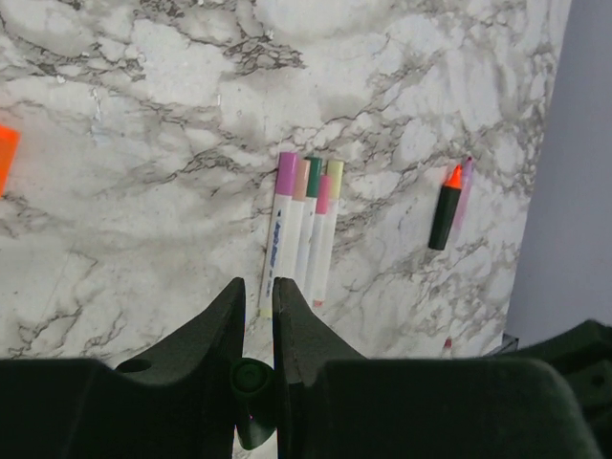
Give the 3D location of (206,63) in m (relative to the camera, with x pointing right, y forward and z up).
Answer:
(-0.059, 0.242, 0.098)

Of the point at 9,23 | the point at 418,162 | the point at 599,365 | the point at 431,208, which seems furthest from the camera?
the point at 431,208

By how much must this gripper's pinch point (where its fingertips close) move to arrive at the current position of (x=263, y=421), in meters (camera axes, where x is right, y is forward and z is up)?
(0.005, -0.040, -0.031)

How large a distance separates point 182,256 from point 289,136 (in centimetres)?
11.6

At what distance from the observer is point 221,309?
0.108 m

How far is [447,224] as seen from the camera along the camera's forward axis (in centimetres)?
48.0

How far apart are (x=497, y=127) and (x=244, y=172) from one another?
16.36 inches

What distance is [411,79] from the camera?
39.7 cm

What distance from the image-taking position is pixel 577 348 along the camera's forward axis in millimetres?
249

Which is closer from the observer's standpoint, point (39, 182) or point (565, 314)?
point (39, 182)

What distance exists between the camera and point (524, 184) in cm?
67.5

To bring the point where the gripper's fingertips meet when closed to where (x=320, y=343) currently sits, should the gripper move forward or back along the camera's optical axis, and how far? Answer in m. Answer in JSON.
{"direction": "back", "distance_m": 0.062}

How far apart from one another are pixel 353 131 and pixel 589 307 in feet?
1.932

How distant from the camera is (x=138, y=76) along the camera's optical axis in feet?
0.708

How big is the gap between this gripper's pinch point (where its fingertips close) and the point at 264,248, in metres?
0.159

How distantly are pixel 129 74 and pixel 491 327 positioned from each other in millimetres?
688

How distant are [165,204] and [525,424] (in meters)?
0.234

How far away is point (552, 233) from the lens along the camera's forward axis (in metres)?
0.728

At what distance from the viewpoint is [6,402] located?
30 millimetres

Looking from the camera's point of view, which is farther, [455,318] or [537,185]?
[537,185]

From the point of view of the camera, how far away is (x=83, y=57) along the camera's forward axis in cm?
19.5

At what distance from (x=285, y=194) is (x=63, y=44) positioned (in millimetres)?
160

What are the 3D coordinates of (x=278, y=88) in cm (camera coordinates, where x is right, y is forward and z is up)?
(-1.9, 28.6, 9.7)

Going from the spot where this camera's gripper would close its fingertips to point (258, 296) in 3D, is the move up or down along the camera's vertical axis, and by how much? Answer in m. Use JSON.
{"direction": "down", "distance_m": 0.031}

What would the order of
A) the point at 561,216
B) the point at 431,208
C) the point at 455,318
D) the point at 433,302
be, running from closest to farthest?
the point at 431,208, the point at 433,302, the point at 455,318, the point at 561,216

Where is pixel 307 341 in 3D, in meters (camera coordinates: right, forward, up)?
(0.000, 0.087, -0.023)

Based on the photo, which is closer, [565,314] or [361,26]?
[361,26]
